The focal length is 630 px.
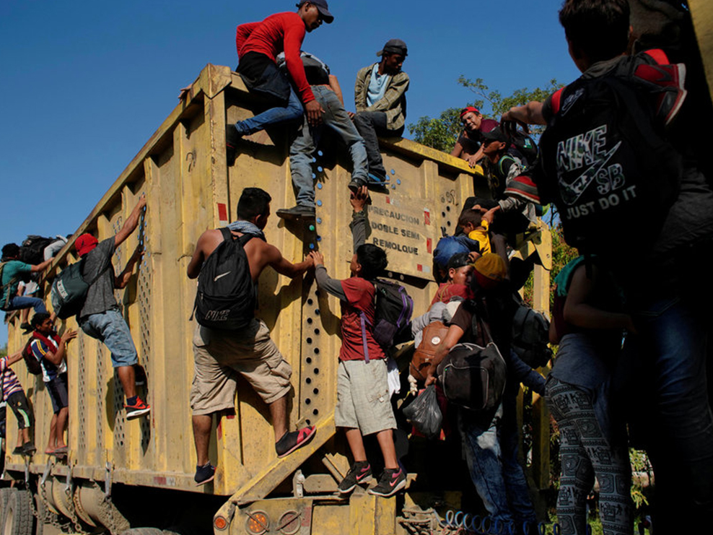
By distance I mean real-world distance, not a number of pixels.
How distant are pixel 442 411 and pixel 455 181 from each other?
223 centimetres

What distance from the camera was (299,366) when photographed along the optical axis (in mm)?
3914

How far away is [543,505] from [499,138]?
109 inches

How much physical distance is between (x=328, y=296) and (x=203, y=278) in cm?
89

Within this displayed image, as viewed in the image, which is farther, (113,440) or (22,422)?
(22,422)

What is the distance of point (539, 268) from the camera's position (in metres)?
5.06

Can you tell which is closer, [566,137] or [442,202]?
[566,137]

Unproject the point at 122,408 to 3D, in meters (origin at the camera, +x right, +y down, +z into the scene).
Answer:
(-1.97, 1.18, 5.29)

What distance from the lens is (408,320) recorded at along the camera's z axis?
4.23 metres

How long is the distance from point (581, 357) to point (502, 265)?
1061 millimetres

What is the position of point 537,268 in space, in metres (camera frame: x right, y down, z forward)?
(1.46, 0.01, 5.05)

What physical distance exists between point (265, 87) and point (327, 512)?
259 centimetres

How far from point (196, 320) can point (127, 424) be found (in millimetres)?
1914

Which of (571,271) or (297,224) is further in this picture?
(297,224)

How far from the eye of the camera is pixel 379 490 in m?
3.46

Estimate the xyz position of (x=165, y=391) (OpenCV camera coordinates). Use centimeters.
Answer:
(-132, 86, 435)

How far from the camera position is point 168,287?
4.47 metres

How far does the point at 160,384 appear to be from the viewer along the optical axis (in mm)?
4435

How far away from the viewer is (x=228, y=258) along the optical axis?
3507 mm

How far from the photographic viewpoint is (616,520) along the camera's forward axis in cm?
225

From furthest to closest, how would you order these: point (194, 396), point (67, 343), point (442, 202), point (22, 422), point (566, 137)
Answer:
point (22, 422) → point (67, 343) → point (442, 202) → point (194, 396) → point (566, 137)

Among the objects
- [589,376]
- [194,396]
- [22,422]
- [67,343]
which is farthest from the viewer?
[22,422]

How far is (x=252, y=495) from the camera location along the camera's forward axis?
334 centimetres
